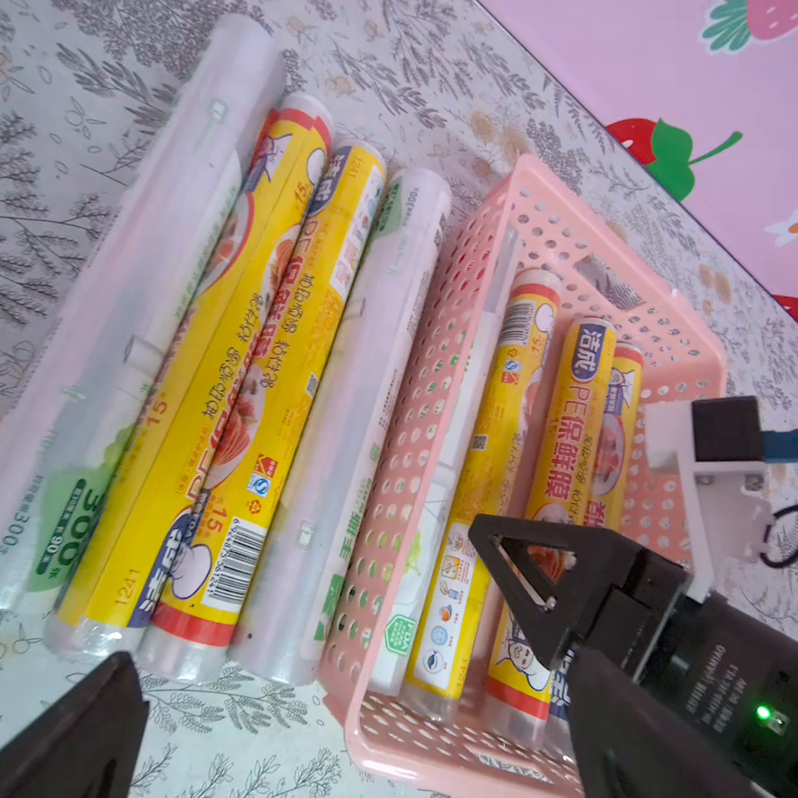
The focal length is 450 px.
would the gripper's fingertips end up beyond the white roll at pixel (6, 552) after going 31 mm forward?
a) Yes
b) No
b) No
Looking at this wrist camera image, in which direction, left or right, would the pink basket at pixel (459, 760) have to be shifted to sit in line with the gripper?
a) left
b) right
a) left
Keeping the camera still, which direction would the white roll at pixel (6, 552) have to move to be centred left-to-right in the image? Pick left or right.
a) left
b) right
b) right
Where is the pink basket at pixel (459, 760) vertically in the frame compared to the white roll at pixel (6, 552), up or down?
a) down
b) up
a) down
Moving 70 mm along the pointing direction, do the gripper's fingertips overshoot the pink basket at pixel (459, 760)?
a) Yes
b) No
a) Yes
